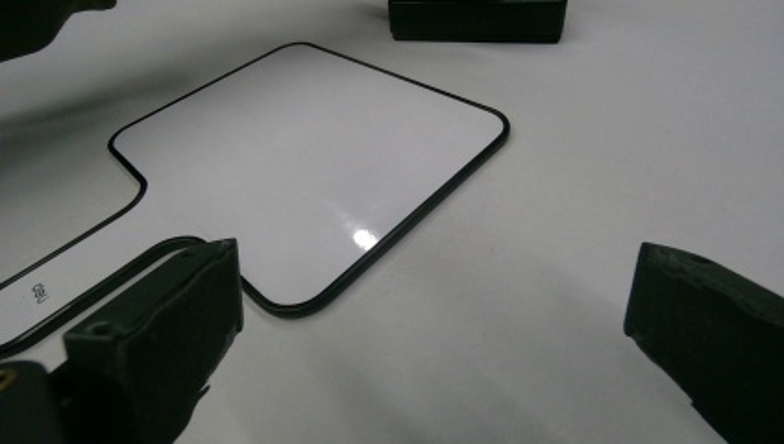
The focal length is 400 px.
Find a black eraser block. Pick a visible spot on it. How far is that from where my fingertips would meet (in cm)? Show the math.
Where the fingertips would meet: at (423, 245), depth: about 11.2 cm
Black eraser block: at (448, 21), depth: about 29.2 cm
Forward = object depth - fingertip depth = 29.2 - 11.2 = 18.0 cm
Right of the fingertips: about 3.3 cm
Down from the fingertips: about -15.2 cm
Straight-line distance = sqrt(forward^2 + right^2 + down^2) = sqrt(18.0^2 + 3.3^2 + (-15.2)^2) = 23.8 cm
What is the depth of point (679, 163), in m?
0.19
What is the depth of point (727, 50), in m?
0.25
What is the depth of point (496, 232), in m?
0.18
